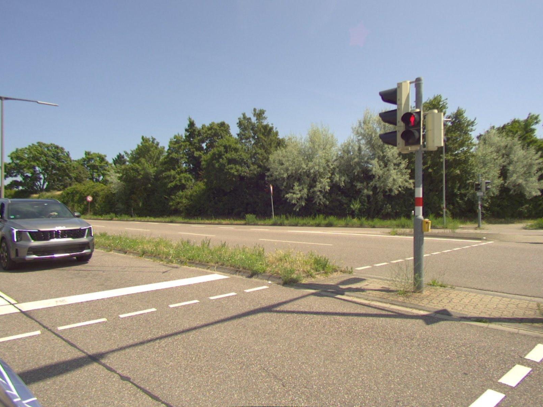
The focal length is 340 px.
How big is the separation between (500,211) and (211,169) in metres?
24.1

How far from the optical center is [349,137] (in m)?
28.8

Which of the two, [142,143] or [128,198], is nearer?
[142,143]

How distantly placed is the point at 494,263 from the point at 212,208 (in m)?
26.7

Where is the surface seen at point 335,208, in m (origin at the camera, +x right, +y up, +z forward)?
(5.15, -0.41, 27.11)

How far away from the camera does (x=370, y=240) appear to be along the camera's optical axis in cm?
1328

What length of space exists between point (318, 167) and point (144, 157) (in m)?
19.8

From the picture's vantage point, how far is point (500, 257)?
901 cm

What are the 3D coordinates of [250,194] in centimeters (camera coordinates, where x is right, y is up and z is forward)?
(-186, 76, 3054)

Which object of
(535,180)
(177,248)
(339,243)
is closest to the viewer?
(177,248)

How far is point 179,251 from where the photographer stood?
9.36 m

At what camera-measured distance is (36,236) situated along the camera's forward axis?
788cm

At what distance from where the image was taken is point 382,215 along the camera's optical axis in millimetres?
26309

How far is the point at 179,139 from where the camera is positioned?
36.3 meters

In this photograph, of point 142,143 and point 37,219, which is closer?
point 37,219

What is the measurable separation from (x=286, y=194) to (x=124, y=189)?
21360 mm

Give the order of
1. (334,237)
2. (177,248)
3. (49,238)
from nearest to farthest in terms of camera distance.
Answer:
(49,238)
(177,248)
(334,237)

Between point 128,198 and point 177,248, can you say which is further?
point 128,198

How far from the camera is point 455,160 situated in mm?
26453

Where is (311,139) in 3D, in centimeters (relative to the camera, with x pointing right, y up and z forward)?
(324, 510, 2786)

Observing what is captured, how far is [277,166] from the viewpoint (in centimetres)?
2700

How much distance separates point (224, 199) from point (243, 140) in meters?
6.01

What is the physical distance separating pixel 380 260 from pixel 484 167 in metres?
22.3
